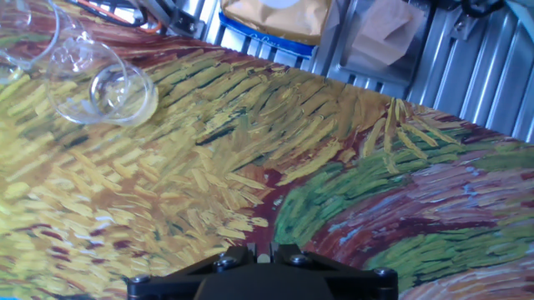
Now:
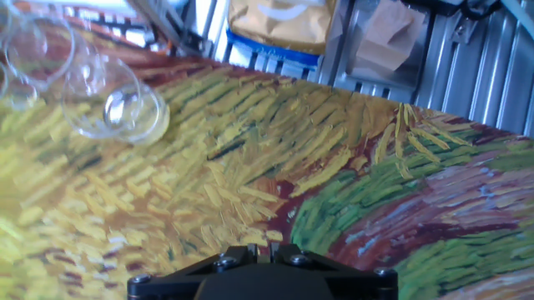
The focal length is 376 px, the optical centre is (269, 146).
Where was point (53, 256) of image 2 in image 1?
[40, 231]
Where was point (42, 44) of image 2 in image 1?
[26, 17]
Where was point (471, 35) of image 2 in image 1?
[470, 32]
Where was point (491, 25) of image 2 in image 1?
[492, 23]
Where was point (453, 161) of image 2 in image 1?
[440, 158]
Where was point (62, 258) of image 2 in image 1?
[49, 233]
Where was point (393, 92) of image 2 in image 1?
[386, 87]
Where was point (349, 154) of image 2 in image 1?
[338, 146]
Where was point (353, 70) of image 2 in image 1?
[347, 62]
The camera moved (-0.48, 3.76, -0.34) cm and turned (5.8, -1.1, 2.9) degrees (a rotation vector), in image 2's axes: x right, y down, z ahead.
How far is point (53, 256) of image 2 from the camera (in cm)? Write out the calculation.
In image 1: (40, 231)
Lens distortion: small
Without the rotation = (40, 231) rotated by (-5.8, 1.1, -2.9) degrees = (49, 283)
Disparity in y = 283 - 256 = 27 px
Pixels from centre = 283 - 146 = 137 px
Depth = (focal length * move down - pixels from centre * move ahead) / disparity = (376 * 3.76 - 137 * (-0.34)) / 27 = (1413.76 - (-46.58)) / 27 = 1460.34 / 27 = 54.1 cm
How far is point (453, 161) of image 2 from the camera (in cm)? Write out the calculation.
In image 1: (440, 158)
Lens distortion: small
Without the rotation = (440, 158) rotated by (-5.8, 1.1, -2.9) degrees = (451, 188)
Disparity in y = 188 - 161 = 27 px
Pixels from centre = 188 - 146 = 42 px
Depth = (focal length * move down - pixels from centre * move ahead) / disparity = (376 * 3.76 - 42 * (-0.34)) / 27 = (1413.76 - (-14.28)) / 27 = 1428.04 / 27 = 52.9 cm
